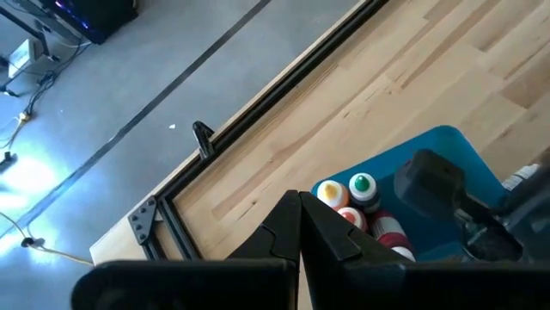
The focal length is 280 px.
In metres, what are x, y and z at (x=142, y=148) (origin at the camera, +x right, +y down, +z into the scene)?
(-0.900, -0.059, 1.851)

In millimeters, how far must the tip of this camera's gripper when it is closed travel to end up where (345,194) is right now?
202

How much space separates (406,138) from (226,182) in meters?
0.290

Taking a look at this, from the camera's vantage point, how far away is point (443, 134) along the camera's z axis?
1.237ft

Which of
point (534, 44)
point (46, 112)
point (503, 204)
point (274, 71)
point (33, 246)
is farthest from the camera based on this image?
point (46, 112)

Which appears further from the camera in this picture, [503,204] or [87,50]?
[87,50]

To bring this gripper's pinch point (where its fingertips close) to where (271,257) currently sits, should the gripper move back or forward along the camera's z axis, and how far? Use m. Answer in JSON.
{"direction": "back", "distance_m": 0.050}

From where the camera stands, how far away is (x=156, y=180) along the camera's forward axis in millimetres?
1699

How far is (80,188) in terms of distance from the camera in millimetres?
1918

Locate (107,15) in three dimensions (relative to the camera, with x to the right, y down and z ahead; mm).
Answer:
(-1479, -1236, 2408)

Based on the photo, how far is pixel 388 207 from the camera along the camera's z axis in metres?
0.368

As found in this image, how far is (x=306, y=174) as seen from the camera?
42.9 cm

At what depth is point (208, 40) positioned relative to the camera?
6.643ft

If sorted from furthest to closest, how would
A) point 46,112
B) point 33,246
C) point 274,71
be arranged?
1. point 46,112
2. point 33,246
3. point 274,71

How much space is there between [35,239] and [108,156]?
0.733 meters

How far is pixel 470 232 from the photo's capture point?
0.196 m

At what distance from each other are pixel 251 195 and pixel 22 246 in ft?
7.542

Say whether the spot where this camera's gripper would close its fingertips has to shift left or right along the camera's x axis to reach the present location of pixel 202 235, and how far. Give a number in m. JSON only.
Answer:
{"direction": "left", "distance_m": 0.131}

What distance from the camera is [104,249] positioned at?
494 mm

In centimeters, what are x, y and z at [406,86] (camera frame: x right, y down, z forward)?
(19.8, -10.8, 42.4)

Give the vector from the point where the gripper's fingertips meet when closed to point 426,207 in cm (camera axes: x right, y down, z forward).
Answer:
(9.4, 1.6, 8.4)

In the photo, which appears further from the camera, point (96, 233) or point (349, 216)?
point (96, 233)

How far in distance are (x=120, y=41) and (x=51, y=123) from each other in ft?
2.979

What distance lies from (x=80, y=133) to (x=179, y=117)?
3.072 ft

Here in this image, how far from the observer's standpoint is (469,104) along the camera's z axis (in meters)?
0.382

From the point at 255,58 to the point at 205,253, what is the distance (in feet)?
5.165

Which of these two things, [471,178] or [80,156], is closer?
[471,178]
